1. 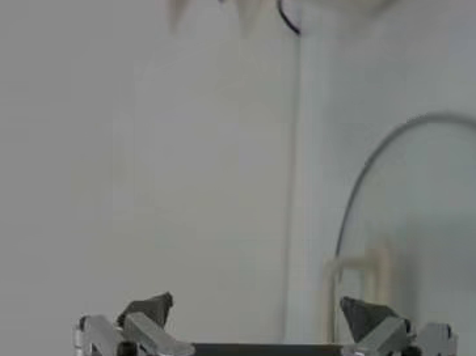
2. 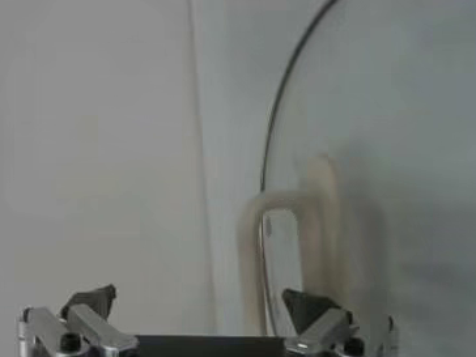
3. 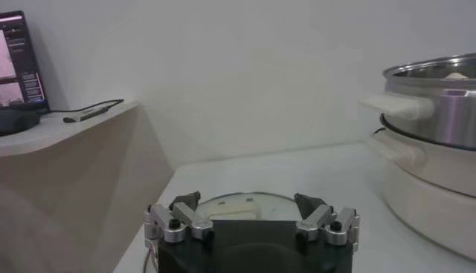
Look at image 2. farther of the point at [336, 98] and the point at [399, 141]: The point at [336, 98].
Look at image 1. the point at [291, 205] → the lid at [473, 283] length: 15 inches.
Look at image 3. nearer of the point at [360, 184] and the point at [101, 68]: The point at [360, 184].
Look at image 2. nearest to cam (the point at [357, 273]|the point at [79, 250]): The point at [357, 273].
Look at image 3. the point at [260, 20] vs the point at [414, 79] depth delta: 12 inches.
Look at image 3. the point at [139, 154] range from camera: 28 inches.
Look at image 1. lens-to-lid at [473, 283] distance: 10 inches.
